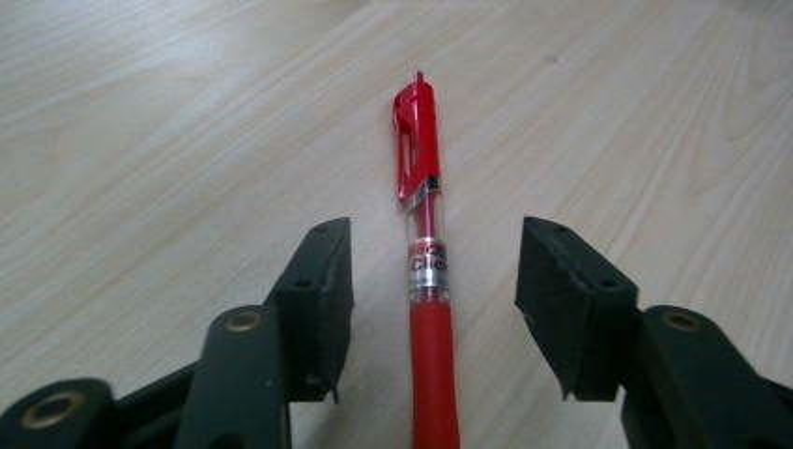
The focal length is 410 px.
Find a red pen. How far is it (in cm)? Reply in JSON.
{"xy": [436, 431], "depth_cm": 10.2}
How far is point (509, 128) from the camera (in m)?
0.164
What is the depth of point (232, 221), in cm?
13.2
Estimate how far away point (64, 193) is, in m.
0.131
